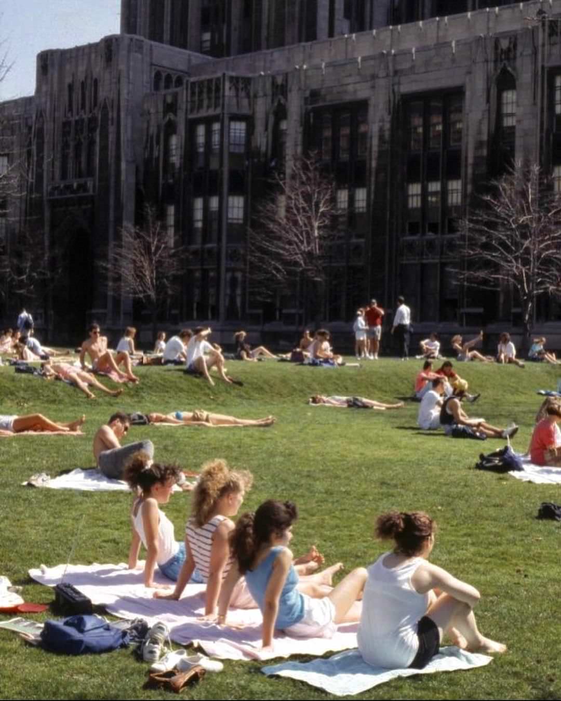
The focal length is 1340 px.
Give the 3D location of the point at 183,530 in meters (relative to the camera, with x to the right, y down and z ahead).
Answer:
(-1.10, 2.02, 15.05)

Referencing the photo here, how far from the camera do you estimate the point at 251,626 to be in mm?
10492

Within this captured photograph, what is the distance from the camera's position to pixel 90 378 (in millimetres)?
32438

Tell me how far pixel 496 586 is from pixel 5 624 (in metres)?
4.58

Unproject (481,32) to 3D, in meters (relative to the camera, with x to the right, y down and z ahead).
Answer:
(10.34, -16.34, 68.88)

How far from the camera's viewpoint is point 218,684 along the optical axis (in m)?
8.90

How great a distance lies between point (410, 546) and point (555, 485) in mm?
10654

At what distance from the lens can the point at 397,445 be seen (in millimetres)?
24766

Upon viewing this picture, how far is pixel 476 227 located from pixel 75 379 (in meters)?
29.8

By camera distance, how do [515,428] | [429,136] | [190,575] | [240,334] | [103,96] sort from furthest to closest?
[103,96] > [429,136] > [240,334] > [515,428] > [190,575]

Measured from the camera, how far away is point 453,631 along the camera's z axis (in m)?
9.85

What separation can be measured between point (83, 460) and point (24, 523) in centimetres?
562

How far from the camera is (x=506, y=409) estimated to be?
35156 millimetres

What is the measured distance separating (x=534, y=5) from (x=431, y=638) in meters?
60.1

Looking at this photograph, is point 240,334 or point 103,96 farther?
point 103,96

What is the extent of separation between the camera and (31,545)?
13688 millimetres

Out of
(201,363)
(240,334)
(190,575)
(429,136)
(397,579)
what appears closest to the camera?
(397,579)

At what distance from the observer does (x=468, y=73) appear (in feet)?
202

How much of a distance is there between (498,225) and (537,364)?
41.0ft

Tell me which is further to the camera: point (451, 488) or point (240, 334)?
point (240, 334)

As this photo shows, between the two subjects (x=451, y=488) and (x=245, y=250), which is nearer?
(x=451, y=488)

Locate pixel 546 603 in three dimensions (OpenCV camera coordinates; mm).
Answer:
(2322, 2202, 11664)

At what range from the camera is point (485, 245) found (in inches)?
2334
